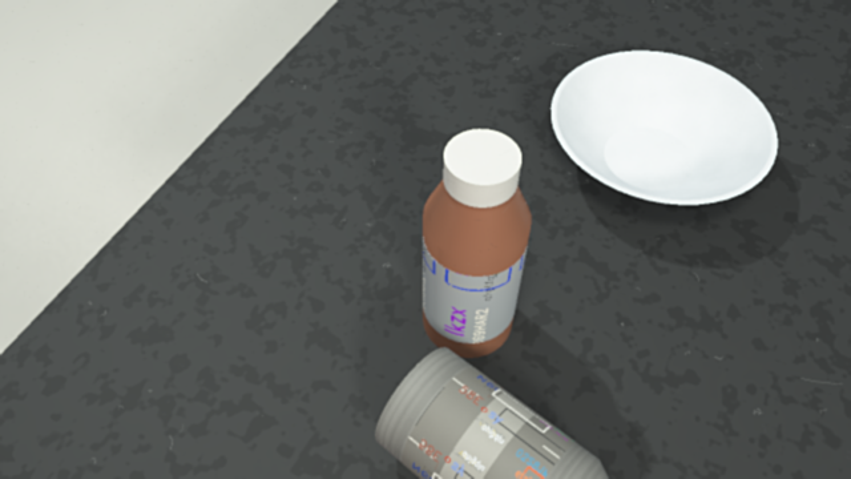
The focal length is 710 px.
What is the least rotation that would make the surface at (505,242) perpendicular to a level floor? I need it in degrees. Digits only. 23
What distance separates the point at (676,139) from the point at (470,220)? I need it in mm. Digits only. 224
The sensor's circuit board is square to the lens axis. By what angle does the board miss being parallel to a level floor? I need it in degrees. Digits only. 38
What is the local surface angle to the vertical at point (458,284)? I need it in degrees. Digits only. 0
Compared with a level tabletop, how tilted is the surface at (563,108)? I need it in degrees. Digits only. 45
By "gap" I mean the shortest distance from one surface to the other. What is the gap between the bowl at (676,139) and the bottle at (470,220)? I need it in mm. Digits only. 75
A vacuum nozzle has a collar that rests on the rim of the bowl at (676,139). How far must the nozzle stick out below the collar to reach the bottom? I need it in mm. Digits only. 31
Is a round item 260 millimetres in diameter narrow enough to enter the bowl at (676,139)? Nope
